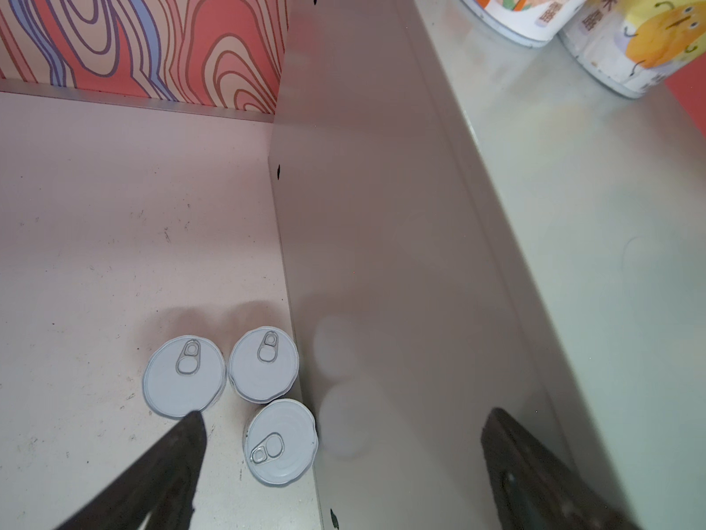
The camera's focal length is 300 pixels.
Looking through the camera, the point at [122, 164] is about 40.4cm away.
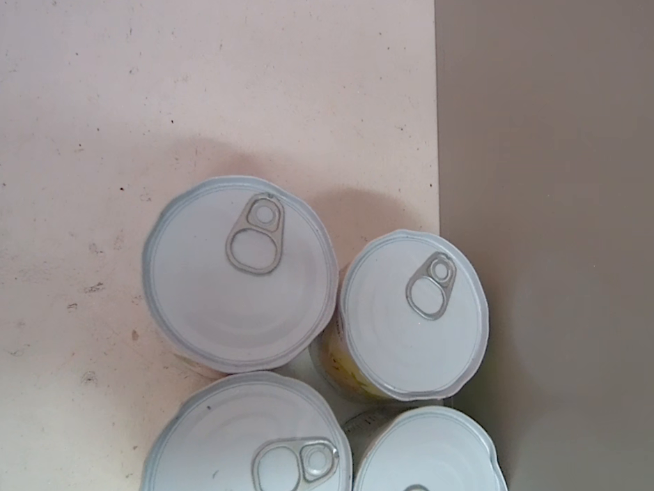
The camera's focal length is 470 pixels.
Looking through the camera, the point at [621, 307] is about 15.5cm away.
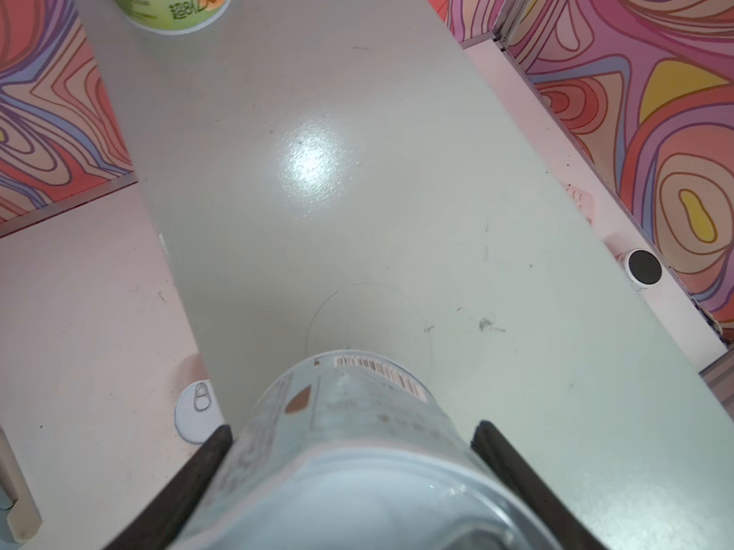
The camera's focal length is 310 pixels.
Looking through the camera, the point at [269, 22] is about 19.3cm away.
